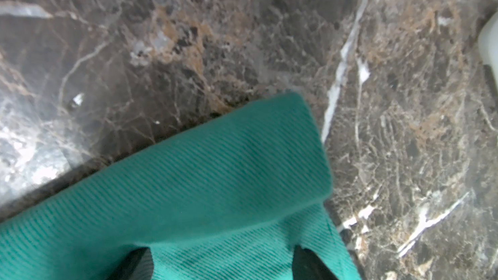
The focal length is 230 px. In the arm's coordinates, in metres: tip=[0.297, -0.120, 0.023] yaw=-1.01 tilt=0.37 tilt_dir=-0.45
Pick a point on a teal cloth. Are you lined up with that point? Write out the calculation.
Teal cloth: pixel (217, 197)
Going straight down, the gripper lands at: (218, 252)
Error right in the image ≈ -0.001 m
Error up in the image ≈ 0.028 m
Image right, in the arm's axes = (cos(yaw), sin(yaw)) = (cos(-1.01), sin(-1.01)) = (0.532, -0.847)
Image up, in the arm's axes = (-sin(yaw), cos(yaw)) = (0.847, 0.532)
Move = error right × image right + error up × image up = -0.001 × (0.532, -0.847) + 0.028 × (0.847, 0.532) = (0.023, 0.016) m
Goal = tip + move = (0.297, -0.120) + (0.023, 0.016) = (0.320, -0.104) m
Length of the move = √(0.023² + 0.016²) = 0.028 m
Lined up (within 0.02 m)? 0.028 ≥ 0.02, so no
